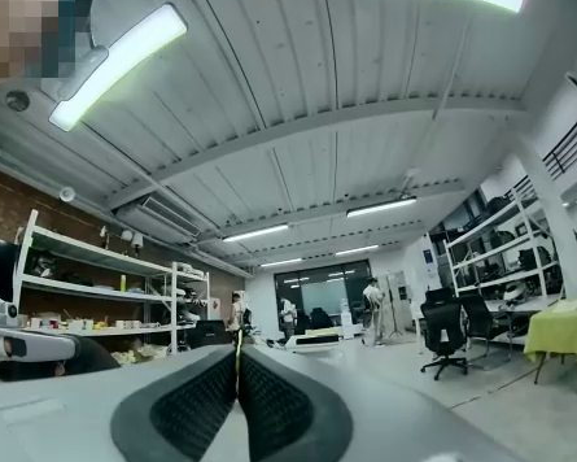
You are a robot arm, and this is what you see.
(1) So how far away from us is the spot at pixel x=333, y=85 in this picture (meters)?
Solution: The spot at pixel x=333, y=85 sits about 1.600 meters away.
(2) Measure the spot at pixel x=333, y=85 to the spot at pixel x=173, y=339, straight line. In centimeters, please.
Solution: Somewhere around 351.0 centimeters.
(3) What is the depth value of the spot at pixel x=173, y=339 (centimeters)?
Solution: That's 216.3 centimeters.
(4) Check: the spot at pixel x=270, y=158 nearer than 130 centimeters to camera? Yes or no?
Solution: no
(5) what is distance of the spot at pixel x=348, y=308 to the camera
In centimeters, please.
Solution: Somewhere near 596.6 centimeters.
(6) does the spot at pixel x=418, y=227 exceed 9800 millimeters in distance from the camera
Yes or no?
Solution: no
